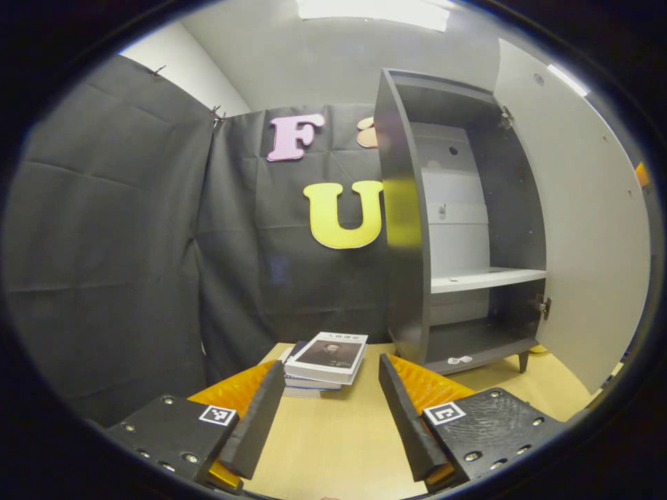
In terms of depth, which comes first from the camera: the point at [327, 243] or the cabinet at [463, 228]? cabinet at [463, 228]
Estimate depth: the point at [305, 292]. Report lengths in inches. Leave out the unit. 14.9
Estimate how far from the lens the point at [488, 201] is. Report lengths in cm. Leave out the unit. 28.0
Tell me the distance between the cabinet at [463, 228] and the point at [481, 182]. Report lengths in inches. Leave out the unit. 4.0
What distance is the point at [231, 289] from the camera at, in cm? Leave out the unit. 37.6
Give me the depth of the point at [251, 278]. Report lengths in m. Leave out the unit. 0.379
